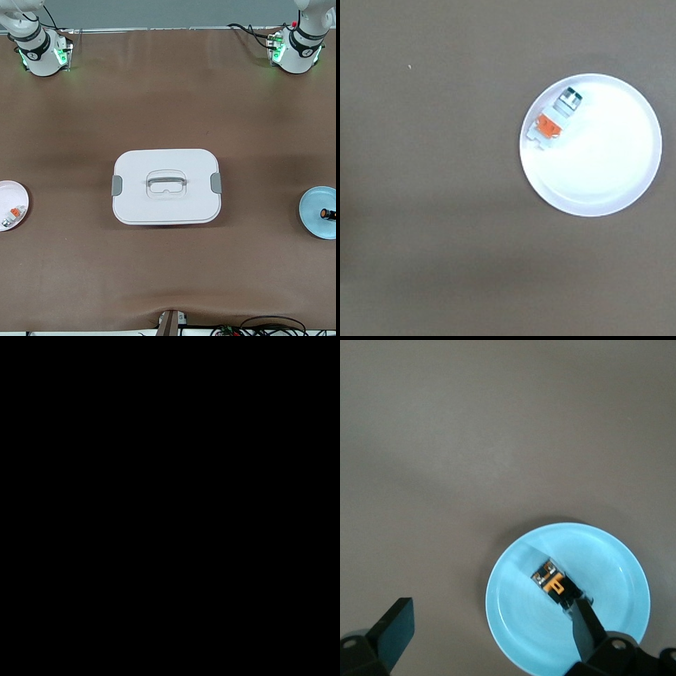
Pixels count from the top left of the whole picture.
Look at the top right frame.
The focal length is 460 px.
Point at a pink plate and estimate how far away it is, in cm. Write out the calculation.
Location: (607, 167)
Opposite edges: (540, 196), (641, 94)
Apparent size = √((641 − 540)² + (196 − 94)²) = 144 px
Physical size ≈ 18.6 cm
Distance = focal length × physical size / apparent size = 460 × 18.6 / 144 = 59.4 cm
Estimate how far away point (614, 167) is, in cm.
60.9
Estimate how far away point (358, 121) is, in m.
0.606
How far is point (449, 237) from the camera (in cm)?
62.7
